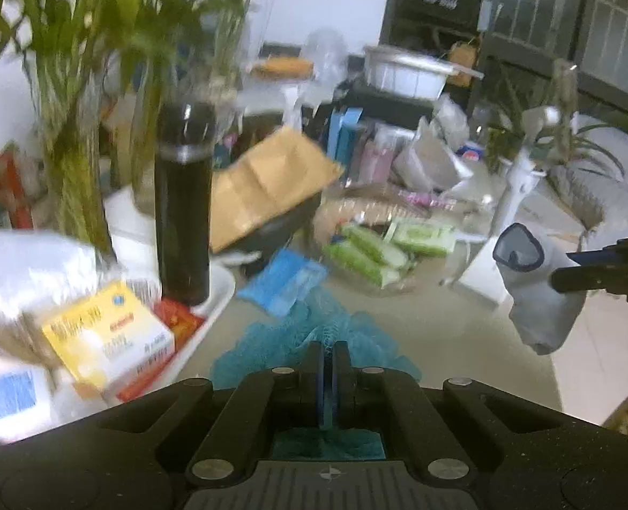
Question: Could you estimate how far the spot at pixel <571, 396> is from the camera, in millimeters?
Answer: 962 mm

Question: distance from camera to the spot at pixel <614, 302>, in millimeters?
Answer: 1358 mm

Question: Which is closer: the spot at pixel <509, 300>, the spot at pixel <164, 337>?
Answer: the spot at pixel <164, 337>

